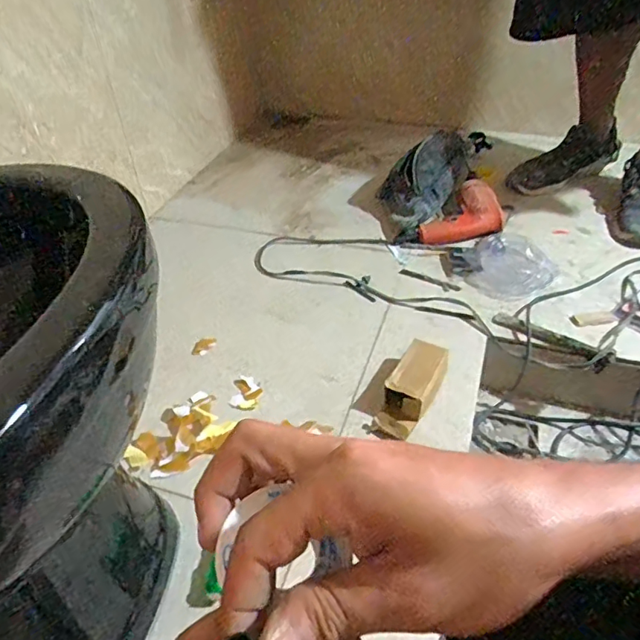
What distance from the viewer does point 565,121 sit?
1.186 meters

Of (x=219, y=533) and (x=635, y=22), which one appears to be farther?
(x=635, y=22)

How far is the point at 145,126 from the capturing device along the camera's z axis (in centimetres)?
114.6

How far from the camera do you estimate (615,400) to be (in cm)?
79.1

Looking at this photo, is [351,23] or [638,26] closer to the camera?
[638,26]

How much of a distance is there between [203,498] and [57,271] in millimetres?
346

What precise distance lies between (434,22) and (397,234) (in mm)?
634

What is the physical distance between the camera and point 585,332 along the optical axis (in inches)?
32.08

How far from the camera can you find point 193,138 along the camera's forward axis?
1300 millimetres

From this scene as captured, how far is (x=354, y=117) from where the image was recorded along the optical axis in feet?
5.164

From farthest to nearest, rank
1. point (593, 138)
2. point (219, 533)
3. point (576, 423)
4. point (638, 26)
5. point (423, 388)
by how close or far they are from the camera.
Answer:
point (593, 138)
point (638, 26)
point (576, 423)
point (423, 388)
point (219, 533)

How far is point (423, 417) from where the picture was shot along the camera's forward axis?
0.704 meters

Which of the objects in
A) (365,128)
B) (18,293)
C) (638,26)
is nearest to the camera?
(18,293)

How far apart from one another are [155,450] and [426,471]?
23.44 inches

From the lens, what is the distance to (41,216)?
456 millimetres

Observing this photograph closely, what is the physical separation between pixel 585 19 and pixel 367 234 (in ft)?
1.888

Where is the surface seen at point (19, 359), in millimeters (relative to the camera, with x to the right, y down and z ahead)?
(-270, 36, 472)

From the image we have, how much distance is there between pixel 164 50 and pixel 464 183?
723mm

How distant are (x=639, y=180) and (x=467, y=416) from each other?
0.651m

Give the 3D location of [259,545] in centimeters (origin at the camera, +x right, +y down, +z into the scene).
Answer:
(-2.0, 7.6, 17.6)

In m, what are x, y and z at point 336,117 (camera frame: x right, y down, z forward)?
(0.051, -0.612, 1.592)

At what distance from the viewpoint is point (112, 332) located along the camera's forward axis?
501 millimetres

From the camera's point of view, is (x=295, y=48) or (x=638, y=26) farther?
(x=295, y=48)
